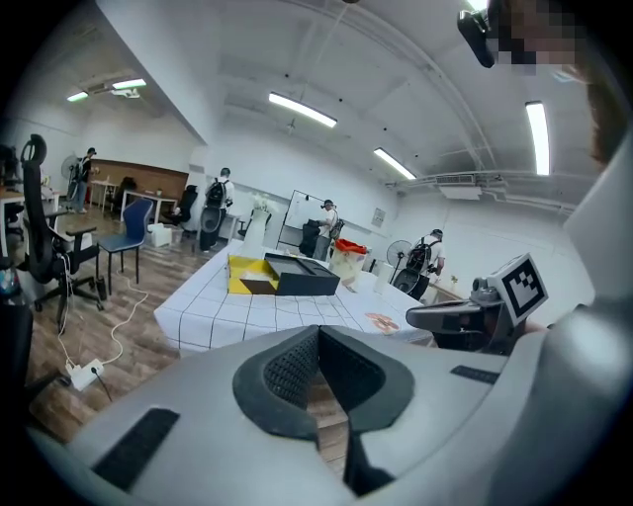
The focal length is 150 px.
Distance from pixel <320, 203> to the container at <303, 277> in feet? -> 11.9
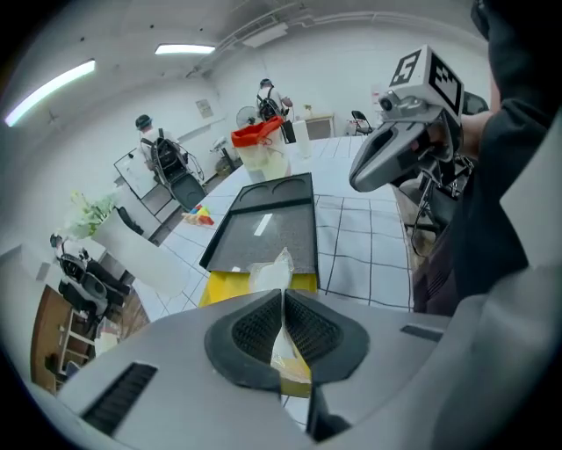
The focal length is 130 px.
Distance from pixel <349, 218> to the small package at <276, 272> in feet? -> 0.8
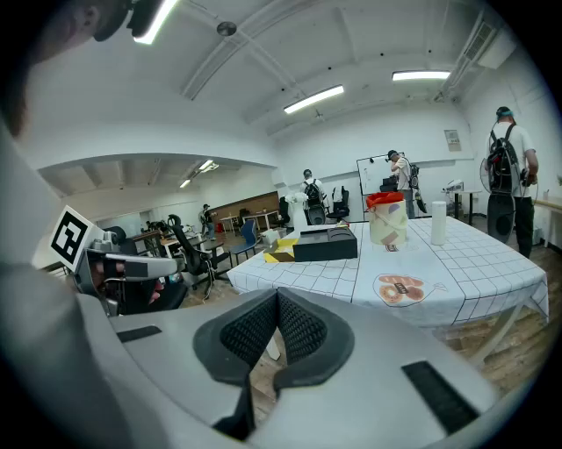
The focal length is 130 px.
Distance from pixel <297, 260> to the red lid at <385, 198> in feet? -> 1.5
